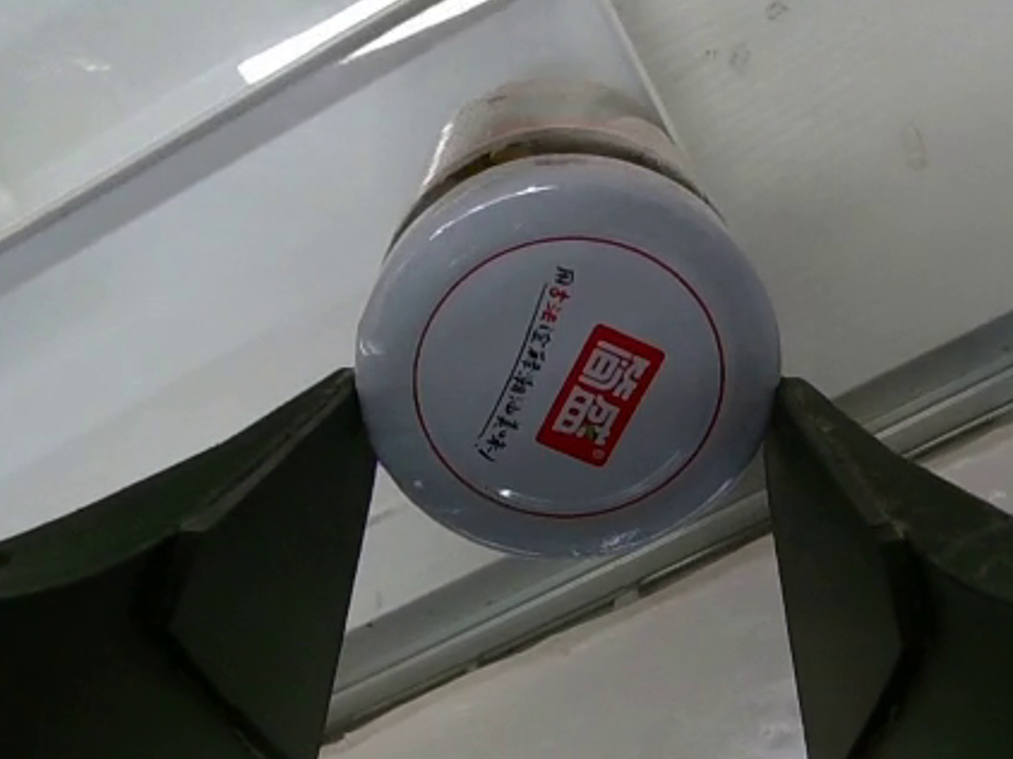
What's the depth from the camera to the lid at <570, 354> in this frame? 13.2 cm
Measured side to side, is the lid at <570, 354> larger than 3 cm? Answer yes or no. yes
